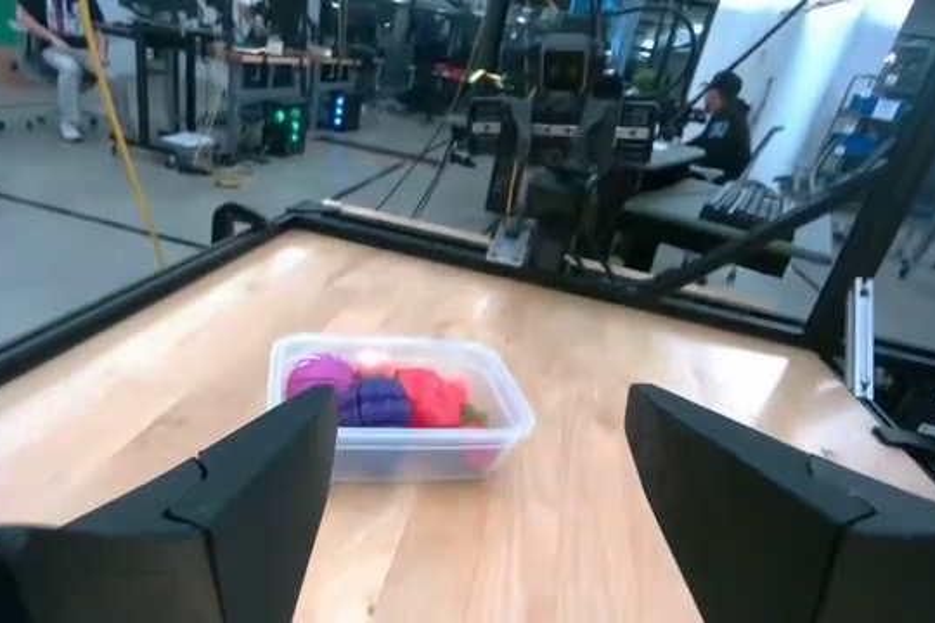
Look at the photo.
Prompt: How much does the wrist need to advance for the fingertips to be even with the container at (380, 452) in inches? Roughly is fine. Tell me briefly.
Response: Roughly 8 inches ahead of the tips.

Prompt: how far should the hand go to the side and up or down to be in front of the container at (380, 452)
(Unit: inches) Roughly is fine. Tell me briefly.
Response: The offset is 2 inches to the left and 6 inches down.

